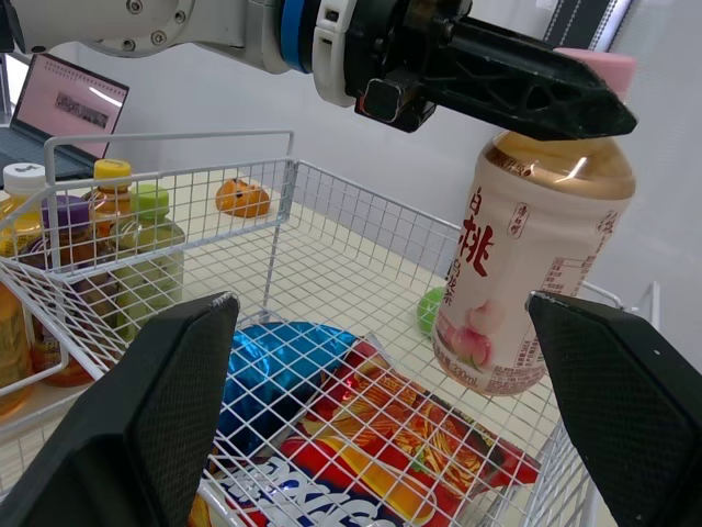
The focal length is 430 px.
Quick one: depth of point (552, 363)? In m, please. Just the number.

0.094

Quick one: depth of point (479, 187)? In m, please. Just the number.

0.172

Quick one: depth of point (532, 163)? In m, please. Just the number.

0.155

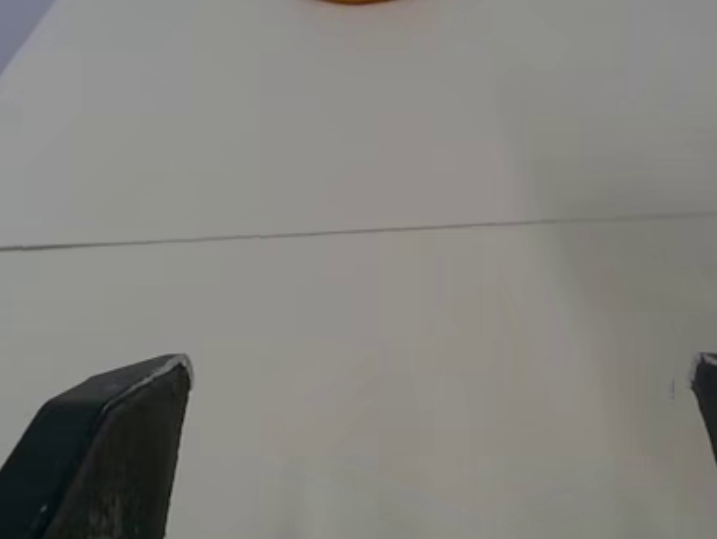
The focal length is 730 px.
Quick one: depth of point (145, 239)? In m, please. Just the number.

0.273

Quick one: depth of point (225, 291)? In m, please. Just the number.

0.250

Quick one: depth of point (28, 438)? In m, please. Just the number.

0.071

